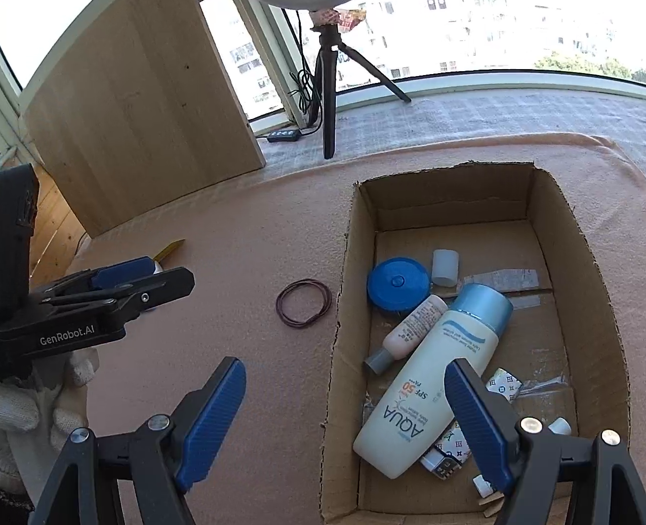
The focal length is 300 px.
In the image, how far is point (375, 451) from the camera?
0.501 ft

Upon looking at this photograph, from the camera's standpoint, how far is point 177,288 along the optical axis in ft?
0.568

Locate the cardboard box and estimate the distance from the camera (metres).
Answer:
(343, 333), 0.182 metres

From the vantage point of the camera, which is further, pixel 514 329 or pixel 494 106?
pixel 494 106

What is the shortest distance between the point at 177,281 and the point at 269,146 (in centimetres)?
39.6

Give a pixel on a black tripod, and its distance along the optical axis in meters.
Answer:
(330, 86), 0.368 meters

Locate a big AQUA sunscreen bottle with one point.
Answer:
(429, 382)

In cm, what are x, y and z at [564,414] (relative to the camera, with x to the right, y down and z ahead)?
(15.9, 9.9, 13.5)

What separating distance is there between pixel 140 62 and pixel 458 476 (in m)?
0.627

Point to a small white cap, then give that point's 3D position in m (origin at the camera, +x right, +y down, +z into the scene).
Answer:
[445,267], at (0.095, 0.003, 0.225)

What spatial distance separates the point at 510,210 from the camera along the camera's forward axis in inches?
9.30

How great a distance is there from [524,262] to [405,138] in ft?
0.822

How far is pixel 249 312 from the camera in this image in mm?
291

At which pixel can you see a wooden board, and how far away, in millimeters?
[140, 100], 389 millimeters

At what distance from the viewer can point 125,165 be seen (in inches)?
18.79

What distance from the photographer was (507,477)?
5.0 cm

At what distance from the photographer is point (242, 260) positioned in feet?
1.125

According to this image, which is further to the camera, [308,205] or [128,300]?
[308,205]

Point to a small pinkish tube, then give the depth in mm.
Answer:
[409,328], 201 mm

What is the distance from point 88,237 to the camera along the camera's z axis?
0.654 meters

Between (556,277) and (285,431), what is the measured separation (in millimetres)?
244

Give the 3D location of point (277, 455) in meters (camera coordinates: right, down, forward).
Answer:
(-0.037, 0.146, 0.197)

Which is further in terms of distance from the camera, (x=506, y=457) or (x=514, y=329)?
(x=514, y=329)
